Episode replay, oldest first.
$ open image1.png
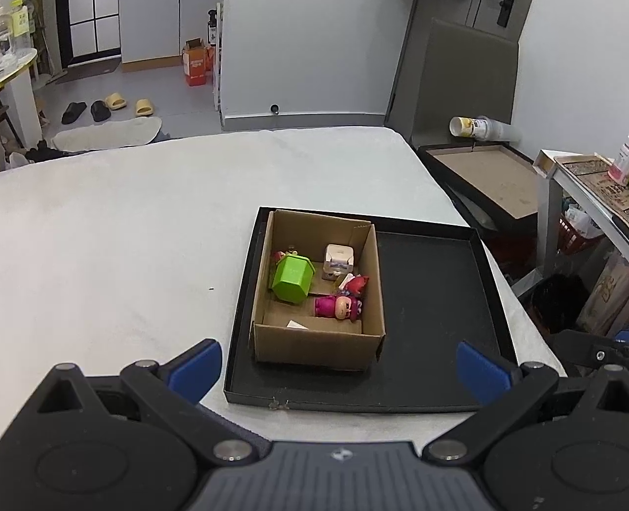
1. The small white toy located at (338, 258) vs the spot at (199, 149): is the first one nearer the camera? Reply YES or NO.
YES
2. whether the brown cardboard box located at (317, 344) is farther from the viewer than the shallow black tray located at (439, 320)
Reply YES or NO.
NO
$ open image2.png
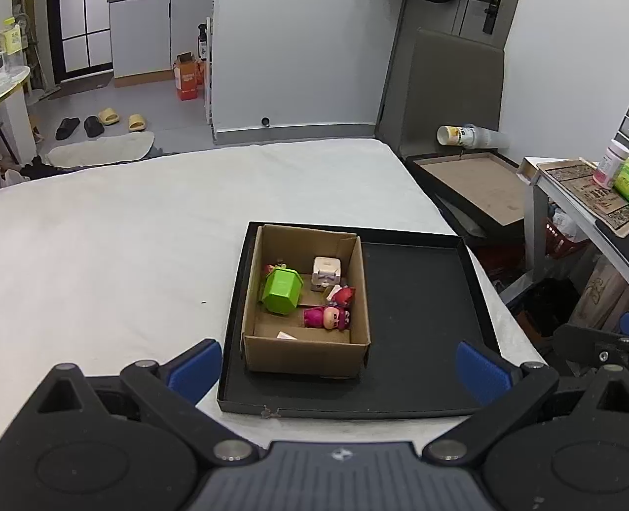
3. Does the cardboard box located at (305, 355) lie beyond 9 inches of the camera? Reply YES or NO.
YES
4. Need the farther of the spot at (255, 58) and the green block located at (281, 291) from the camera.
The spot at (255, 58)
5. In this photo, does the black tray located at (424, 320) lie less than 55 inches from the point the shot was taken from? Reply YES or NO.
YES
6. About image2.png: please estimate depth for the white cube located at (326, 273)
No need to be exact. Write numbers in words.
Twenty-two inches
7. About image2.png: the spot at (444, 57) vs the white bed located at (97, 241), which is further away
The spot at (444, 57)
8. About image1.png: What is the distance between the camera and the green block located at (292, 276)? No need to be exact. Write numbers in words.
Twenty inches
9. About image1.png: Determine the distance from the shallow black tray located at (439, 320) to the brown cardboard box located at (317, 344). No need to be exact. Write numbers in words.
Nine inches
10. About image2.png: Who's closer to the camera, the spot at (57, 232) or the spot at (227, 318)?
The spot at (227, 318)
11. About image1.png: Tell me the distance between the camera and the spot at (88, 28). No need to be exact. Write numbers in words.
Ninety-two inches
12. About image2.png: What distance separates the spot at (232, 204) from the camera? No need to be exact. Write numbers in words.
Thirty inches
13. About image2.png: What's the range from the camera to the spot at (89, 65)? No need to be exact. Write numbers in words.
One hundred one inches
